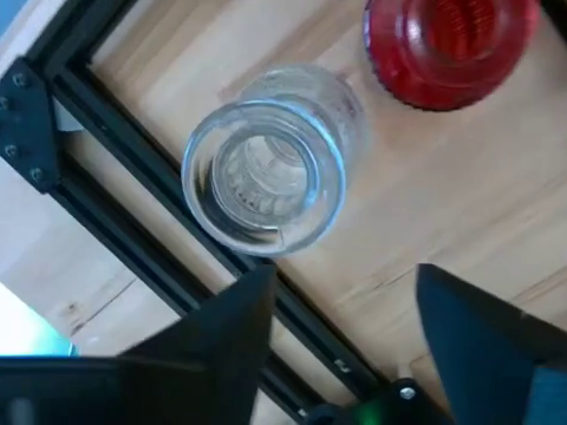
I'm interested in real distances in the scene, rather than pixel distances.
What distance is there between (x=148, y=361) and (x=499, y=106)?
0.791 feet

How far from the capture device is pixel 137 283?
0.963 ft

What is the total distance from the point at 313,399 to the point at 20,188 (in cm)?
26.7

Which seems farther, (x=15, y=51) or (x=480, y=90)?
(x=15, y=51)

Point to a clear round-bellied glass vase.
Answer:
(267, 159)

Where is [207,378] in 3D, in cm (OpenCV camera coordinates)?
(-1.1, 2.4, 5.5)

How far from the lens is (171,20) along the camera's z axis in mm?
233

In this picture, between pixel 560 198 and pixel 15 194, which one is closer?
pixel 560 198

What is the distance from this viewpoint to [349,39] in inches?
8.65

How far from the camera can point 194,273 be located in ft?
0.937

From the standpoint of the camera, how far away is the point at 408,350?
285 millimetres

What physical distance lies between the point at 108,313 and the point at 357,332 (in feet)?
0.636

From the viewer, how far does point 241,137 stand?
0.115 metres

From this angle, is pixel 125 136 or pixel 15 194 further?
pixel 15 194

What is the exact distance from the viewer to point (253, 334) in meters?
0.079

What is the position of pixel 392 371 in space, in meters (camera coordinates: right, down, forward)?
(0.086, 0.125, 0.293)

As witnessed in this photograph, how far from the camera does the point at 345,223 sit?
0.259m

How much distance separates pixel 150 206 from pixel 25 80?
101 millimetres
